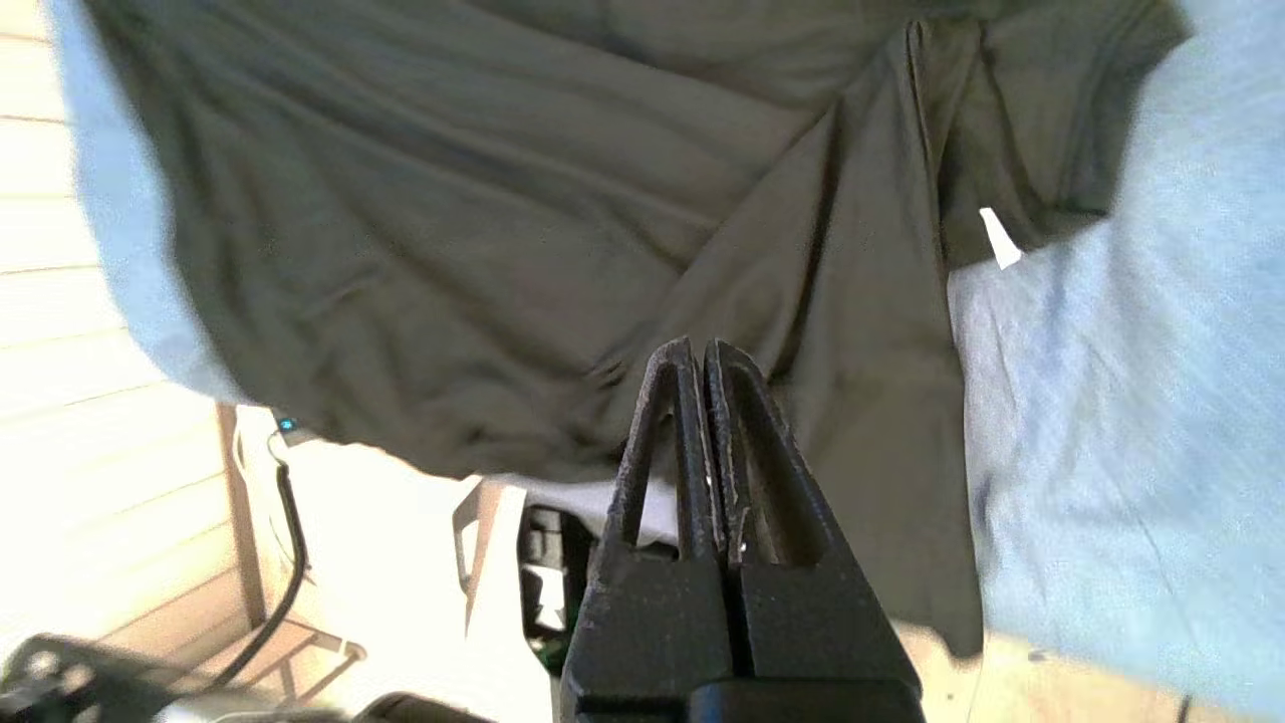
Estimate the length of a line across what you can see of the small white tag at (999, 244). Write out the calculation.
True size ≈ 2.5 cm
Endpoints: (982, 218), (1013, 264)
Size in the image = √((1013 - 982)² + (264 - 218)²) = 55 px
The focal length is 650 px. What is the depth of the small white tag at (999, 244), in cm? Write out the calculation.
Distance from the camera = focal length · true size / size in the image = 650 · 2.5 / 55 = 29.5 cm
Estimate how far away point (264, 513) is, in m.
1.575
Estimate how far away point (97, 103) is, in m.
0.507
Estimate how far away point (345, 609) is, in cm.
153.1
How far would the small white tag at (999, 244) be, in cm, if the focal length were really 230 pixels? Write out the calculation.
Distance from the camera = focal length · true size / size in the image = 230 · 2.5 / 55 = 10.5 cm
